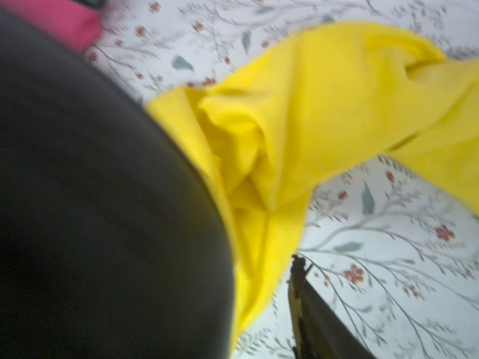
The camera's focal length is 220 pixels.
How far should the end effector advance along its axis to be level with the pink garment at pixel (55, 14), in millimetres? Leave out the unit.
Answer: 240
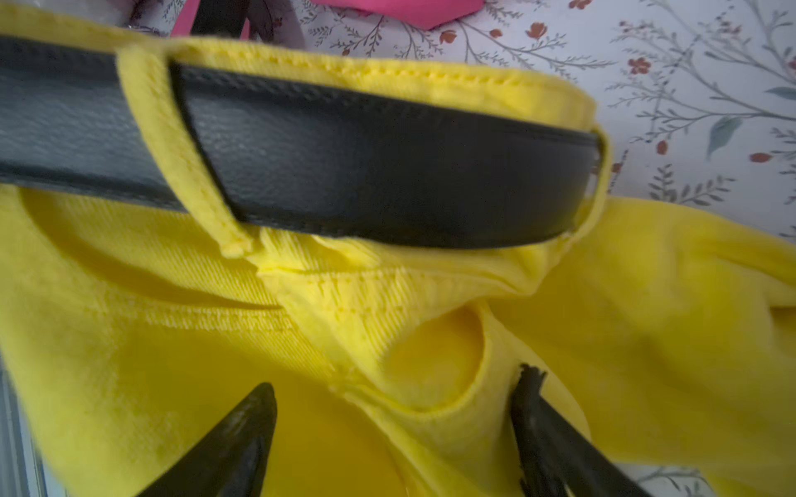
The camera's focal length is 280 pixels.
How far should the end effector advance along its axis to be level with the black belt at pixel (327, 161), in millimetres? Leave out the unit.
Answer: 7
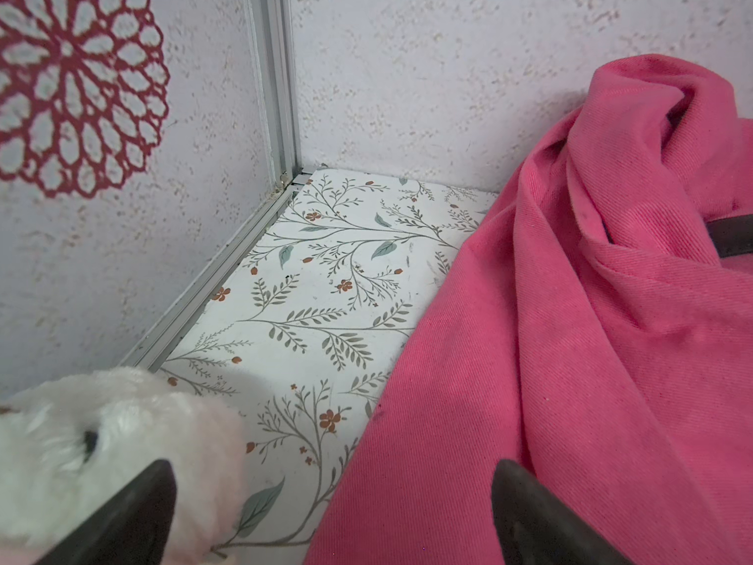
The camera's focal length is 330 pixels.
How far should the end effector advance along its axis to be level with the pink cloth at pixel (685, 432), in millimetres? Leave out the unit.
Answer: 60
